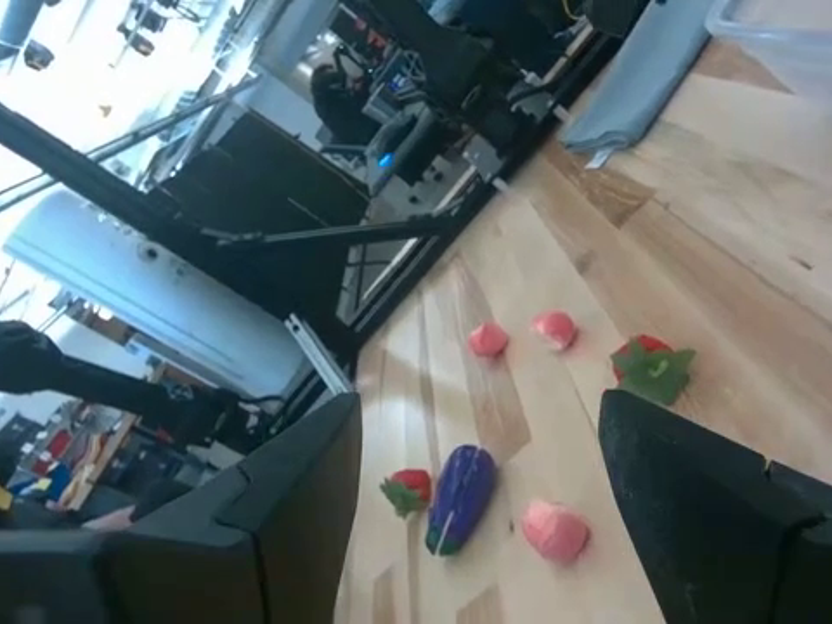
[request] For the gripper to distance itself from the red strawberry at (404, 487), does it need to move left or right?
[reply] Right.
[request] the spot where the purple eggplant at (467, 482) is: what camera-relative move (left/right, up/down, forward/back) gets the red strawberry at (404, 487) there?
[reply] Right 4.3 cm; up 2.2 cm; back 6.2 cm.
